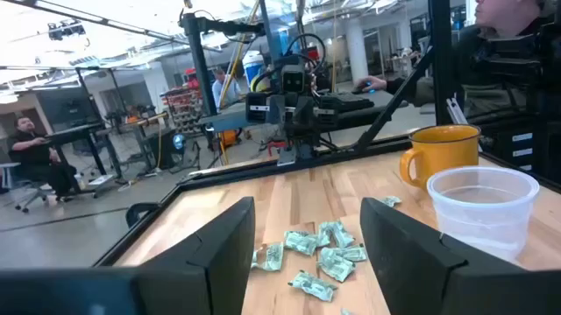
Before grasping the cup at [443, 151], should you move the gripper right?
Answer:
Yes.
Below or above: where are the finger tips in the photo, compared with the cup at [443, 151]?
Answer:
Below.
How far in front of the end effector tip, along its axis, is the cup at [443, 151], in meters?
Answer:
0.266 m.
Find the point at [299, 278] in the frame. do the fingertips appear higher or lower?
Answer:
Higher.
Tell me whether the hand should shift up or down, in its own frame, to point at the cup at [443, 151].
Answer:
Down.
